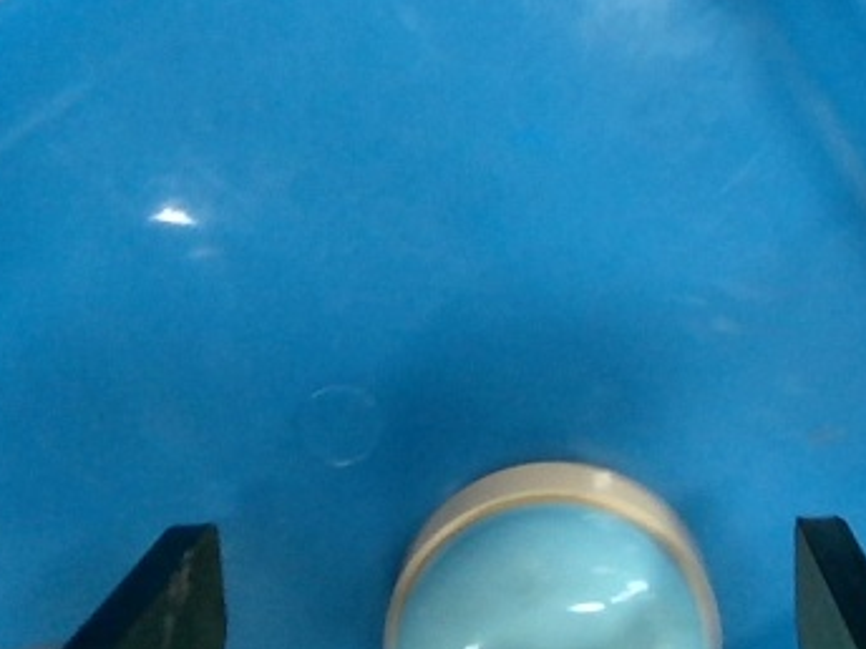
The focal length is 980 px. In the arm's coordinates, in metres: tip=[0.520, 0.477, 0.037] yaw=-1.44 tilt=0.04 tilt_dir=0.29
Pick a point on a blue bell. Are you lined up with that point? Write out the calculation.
Blue bell: pixel (555, 647)
Going straight down, the gripper lands at: (516, 479)
Offset right in the image ≈ 0.008 m
Offset up in the image ≈ -0.021 m
Image right, in the arm's axes = (cos(yaw), sin(yaw)) = (cos(-1.44), sin(-1.44)) = (0.130, -0.991)
Image up, in the arm's axes = (-sin(yaw), cos(yaw)) = (0.991, 0.130)
Move = offset right × image right + offset up × image up = 0.008 × (0.130, -0.991) + (-0.021) × (0.991, 0.130) = (-0.020, -0.011) m
Goal = tip + move = (0.520, 0.477) + (-0.020, -0.011) = (0.500, 0.466) m
Length of the move = √((-0.020)² + (-0.011)²) = 0.023 m
Lined up (within 0.02 m)? 0.023 ≥ 0.02, so no
